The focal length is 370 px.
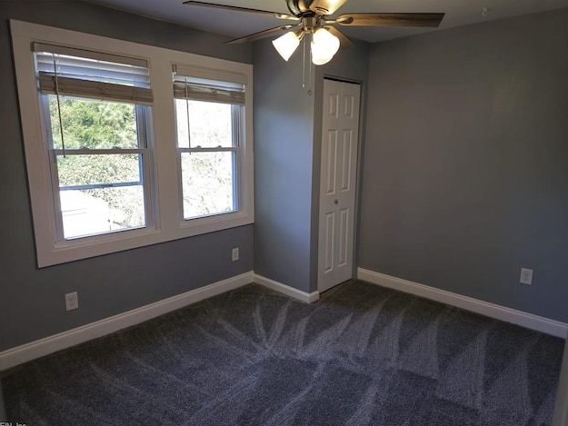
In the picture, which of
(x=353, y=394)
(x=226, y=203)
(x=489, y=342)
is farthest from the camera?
(x=226, y=203)

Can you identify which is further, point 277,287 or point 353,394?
point 277,287

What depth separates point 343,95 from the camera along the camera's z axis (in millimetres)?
3335

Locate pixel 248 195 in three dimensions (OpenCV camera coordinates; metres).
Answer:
(-0.34, -0.17, 3.58)

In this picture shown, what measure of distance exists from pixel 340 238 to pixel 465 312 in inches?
49.3

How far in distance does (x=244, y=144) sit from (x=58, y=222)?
1649 millimetres

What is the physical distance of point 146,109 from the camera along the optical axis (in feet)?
9.20

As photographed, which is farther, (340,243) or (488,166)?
(340,243)

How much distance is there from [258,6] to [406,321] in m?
2.57

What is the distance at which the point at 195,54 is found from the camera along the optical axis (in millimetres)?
2983

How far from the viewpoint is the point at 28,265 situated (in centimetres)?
237

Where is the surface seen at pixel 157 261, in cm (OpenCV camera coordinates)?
(-103, 39, 303)

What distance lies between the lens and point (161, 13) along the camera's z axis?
2602mm

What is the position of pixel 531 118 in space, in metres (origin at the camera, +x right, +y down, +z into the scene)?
(1.79, -0.68, 2.70)

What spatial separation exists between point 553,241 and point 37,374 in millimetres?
3611

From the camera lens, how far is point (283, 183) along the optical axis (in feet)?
11.0

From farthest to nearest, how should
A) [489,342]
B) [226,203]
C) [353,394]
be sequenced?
1. [226,203]
2. [489,342]
3. [353,394]

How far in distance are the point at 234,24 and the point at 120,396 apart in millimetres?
2646

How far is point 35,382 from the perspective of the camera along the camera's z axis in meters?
2.24

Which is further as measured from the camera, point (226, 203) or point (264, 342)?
point (226, 203)

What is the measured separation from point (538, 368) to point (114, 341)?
9.50 feet

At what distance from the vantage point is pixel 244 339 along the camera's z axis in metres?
2.76

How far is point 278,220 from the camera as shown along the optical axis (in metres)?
3.47
